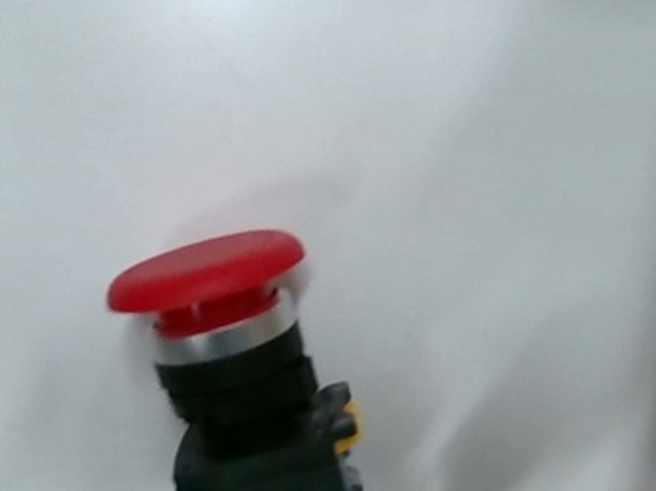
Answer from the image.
Input: Estimate how far from the lens the surface at (16,367) is. In metres, please.
Output: It's 0.222 m away.
Input: Estimate how far from the lens the surface at (179,264) is. In metres, please.
Output: It's 0.157 m away.
Input: Estimate how far from the lens the surface at (611,88) is. In metres, please.
Output: It's 0.214 m away.
Input: Estimate how far from the lens the surface at (32,292) is. In metres, please.
Output: It's 0.219 m away.
Input: Estimate how far from the lens the surface at (34,12) is. In metres, please.
Output: It's 0.210 m away.
Input: Estimate how far from the lens the surface at (484,179) is. In metres, please.
Output: It's 0.217 m away.
